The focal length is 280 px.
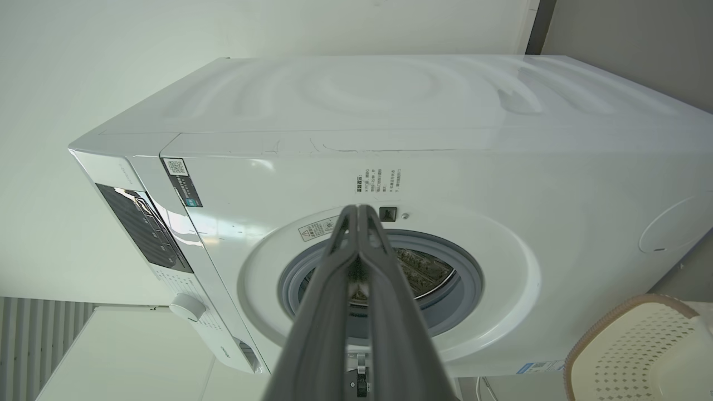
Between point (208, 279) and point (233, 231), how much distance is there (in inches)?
4.99

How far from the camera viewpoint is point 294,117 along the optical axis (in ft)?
1.157

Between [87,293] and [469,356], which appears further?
[87,293]

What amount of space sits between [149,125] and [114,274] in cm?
147.8

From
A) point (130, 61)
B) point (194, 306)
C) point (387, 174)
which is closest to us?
point (387, 174)

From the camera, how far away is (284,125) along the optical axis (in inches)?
13.04

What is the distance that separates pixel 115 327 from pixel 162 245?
4.945 ft

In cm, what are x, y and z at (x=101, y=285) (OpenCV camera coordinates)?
(-135.4, 47.5, 141.3)

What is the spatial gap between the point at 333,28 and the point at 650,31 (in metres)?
0.684

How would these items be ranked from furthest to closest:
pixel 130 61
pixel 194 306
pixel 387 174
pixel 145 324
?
pixel 145 324, pixel 130 61, pixel 194 306, pixel 387 174

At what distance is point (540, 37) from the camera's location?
2.451 ft

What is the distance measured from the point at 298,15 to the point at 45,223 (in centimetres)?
148.1

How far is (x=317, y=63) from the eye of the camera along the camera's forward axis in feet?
2.023

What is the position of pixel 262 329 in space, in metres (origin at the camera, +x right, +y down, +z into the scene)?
(-0.179, 0.255, 0.526)

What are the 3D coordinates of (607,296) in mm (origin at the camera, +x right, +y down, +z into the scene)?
(427, 167, 445)

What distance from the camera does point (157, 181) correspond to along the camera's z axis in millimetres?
306

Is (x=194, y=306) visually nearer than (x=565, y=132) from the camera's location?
No

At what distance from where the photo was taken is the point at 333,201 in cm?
31.7

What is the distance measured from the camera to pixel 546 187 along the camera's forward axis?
306 millimetres

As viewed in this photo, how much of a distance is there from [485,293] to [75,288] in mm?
2052

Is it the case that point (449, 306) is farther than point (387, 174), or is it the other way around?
point (449, 306)

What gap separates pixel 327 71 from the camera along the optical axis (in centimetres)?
54.8

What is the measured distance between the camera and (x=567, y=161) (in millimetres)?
286
